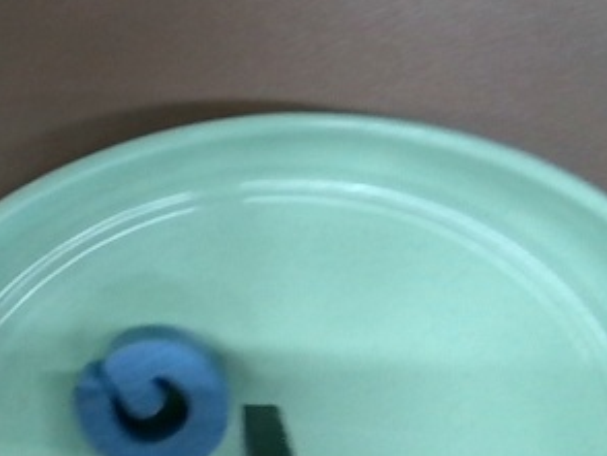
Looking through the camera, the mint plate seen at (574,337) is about 17 cm away.
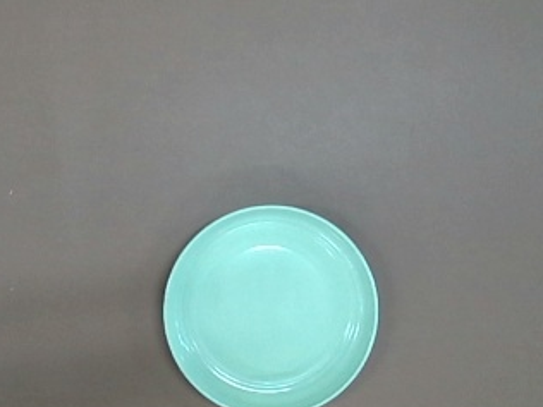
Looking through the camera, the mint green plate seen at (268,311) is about 63 cm away.
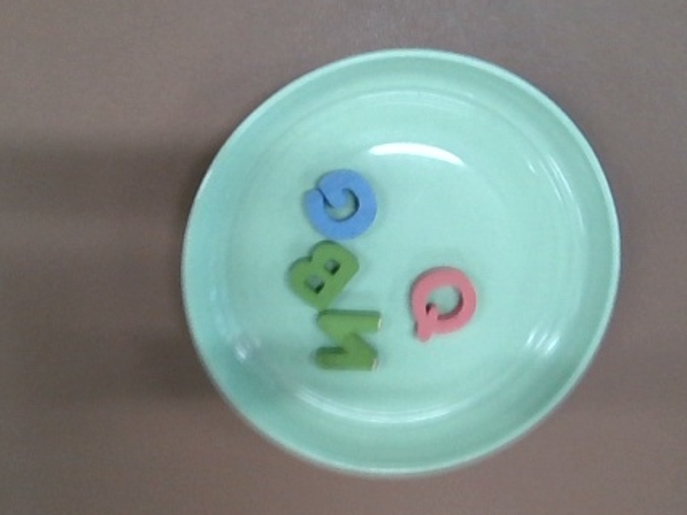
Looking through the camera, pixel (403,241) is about 30 cm away.
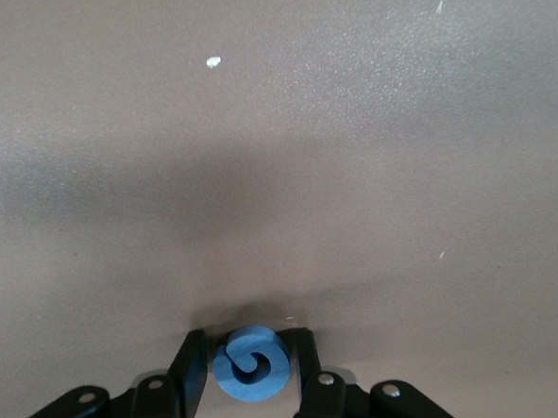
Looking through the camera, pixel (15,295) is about 15 cm away.
